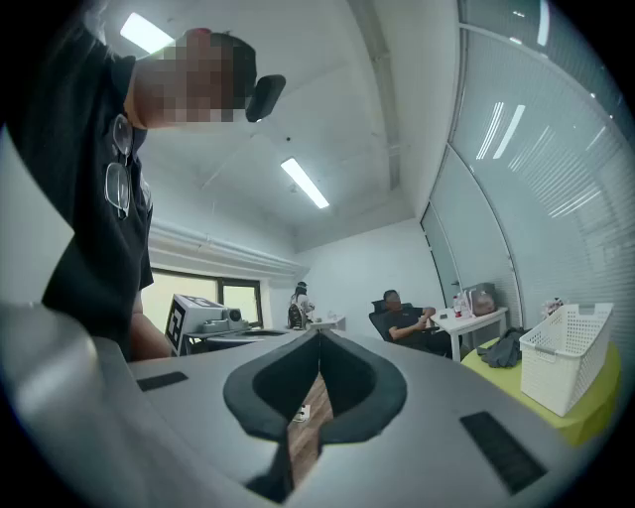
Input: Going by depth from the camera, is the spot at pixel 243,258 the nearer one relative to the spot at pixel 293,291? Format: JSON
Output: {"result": true}
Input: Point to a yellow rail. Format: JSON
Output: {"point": null}
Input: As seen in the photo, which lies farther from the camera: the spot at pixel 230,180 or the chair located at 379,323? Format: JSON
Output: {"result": "spot at pixel 230,180"}
